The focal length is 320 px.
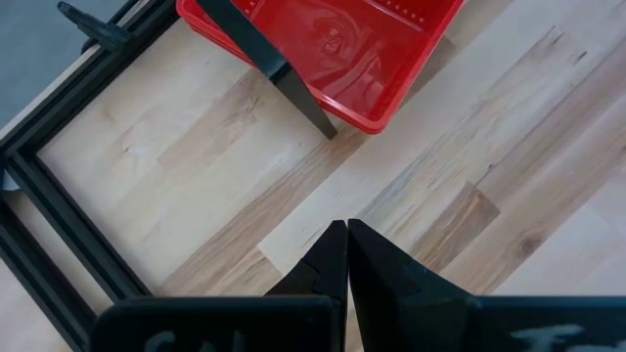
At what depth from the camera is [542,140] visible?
0.289 meters

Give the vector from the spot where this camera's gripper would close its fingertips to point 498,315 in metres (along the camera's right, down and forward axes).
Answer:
(0.010, -0.004, -0.074)

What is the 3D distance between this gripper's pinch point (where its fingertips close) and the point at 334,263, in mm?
38

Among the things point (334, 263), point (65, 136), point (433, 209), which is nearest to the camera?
point (334, 263)

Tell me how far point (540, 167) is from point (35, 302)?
482 millimetres

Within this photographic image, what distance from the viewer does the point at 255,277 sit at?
297 millimetres

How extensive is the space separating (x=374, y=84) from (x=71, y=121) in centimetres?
31.0

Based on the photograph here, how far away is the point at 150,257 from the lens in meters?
0.307

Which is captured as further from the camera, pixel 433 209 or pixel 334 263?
pixel 433 209

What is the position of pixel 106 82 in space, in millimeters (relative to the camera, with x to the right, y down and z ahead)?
(-215, -99, 321)

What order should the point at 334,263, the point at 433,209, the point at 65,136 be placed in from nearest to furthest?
the point at 334,263 → the point at 433,209 → the point at 65,136

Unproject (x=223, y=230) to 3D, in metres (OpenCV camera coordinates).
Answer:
(-0.089, 0.049, 0.304)

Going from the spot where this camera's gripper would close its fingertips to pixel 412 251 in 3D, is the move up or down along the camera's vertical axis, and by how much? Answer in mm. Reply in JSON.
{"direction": "down", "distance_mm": 47}

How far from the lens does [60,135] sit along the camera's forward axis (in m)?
0.324

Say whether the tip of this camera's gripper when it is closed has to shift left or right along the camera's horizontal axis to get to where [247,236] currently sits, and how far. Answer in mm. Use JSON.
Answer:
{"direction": "left", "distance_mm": 75}

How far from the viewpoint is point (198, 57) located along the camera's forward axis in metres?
0.320

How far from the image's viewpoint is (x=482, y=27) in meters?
0.302

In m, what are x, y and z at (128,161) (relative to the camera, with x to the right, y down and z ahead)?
(-0.189, -0.017, 0.317)

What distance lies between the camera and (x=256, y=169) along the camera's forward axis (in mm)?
307

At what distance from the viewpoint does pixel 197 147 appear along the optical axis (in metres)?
0.313

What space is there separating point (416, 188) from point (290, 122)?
134 mm

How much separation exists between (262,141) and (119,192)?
6.02 inches

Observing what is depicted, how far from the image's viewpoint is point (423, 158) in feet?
0.969

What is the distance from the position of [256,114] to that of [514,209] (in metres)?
0.257

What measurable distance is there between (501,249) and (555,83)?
0.163 metres

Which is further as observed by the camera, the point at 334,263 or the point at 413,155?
the point at 413,155
